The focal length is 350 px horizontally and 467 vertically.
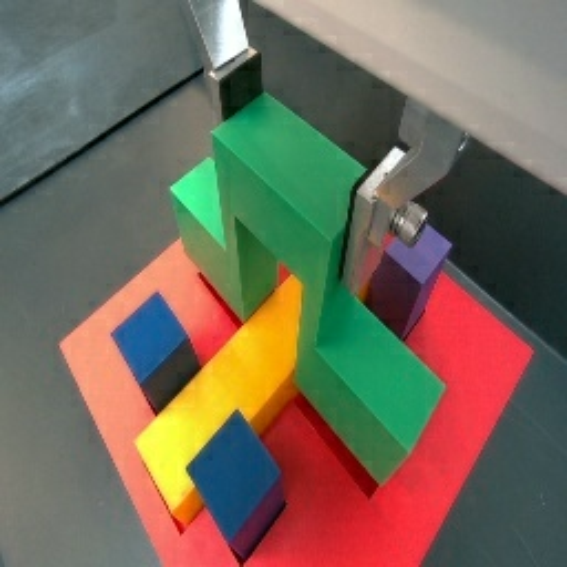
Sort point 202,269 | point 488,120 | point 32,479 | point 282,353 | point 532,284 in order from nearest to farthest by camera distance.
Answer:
point 488,120 → point 282,353 → point 202,269 → point 32,479 → point 532,284

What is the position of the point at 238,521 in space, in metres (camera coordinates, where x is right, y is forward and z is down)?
(-0.016, 0.141, 0.073)

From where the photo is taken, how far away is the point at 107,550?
233mm

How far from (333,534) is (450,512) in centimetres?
10.5

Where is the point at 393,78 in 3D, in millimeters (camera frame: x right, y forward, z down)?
(25, 73, -33)

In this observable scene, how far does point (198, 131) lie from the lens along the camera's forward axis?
420mm

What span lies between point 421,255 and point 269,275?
0.292 feet

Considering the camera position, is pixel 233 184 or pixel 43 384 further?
pixel 43 384

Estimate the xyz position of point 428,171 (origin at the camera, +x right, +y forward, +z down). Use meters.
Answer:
(0.042, 0.096, -0.023)

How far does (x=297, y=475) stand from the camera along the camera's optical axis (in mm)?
199

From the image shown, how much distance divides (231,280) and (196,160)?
0.764 ft

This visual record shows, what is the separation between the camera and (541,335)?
28.8 cm

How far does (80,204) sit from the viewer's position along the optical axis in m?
0.375

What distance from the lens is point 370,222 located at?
0.111 metres

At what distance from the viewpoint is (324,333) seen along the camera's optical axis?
0.162 metres

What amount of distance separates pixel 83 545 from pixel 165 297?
0.454 feet

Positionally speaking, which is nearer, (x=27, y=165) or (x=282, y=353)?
(x=282, y=353)

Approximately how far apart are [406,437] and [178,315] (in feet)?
0.543

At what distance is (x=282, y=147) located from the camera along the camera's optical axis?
0.138 metres

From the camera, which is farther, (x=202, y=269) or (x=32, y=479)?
(x=32, y=479)

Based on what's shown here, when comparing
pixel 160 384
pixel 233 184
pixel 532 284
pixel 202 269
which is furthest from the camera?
pixel 532 284

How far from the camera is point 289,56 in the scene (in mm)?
368

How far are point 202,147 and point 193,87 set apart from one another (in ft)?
0.307
